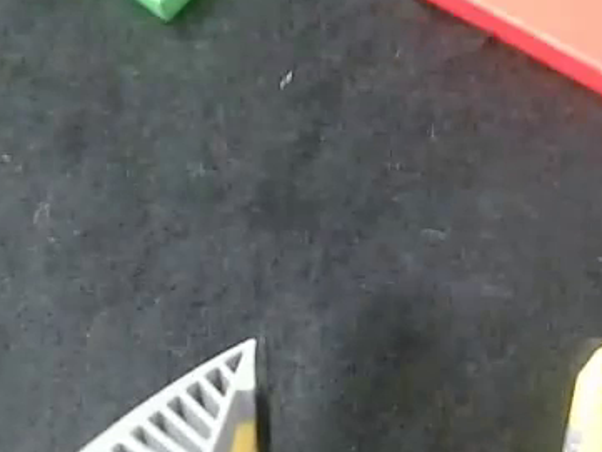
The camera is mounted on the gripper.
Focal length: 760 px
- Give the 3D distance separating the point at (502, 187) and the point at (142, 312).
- roughly 8.2 cm
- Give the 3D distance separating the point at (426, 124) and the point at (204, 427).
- roughly 9.0 cm
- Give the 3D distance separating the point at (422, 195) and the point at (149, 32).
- roughly 7.9 cm
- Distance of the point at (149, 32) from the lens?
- roughly 18.7 cm
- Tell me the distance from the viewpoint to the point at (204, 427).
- roughly 10.9 cm
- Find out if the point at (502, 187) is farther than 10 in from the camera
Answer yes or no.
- no
